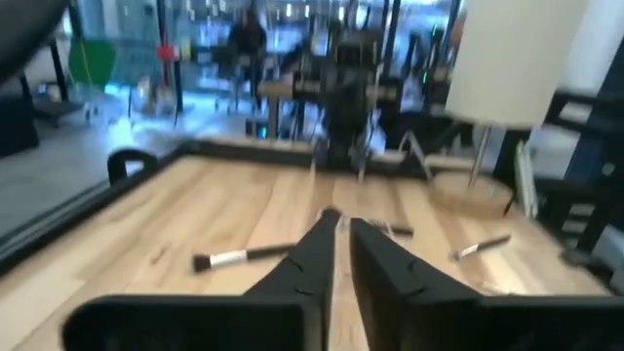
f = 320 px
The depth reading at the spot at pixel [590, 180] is 72.4 cm.
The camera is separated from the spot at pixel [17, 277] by 36.5 cm.
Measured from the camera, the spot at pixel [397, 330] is 6.4 cm away.
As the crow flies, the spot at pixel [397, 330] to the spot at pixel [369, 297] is 1.8 cm.
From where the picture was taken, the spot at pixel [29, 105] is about 290.8 cm away.
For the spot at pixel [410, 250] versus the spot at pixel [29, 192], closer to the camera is the spot at pixel [410, 250].
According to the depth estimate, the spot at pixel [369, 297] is 8.2 cm from the camera.
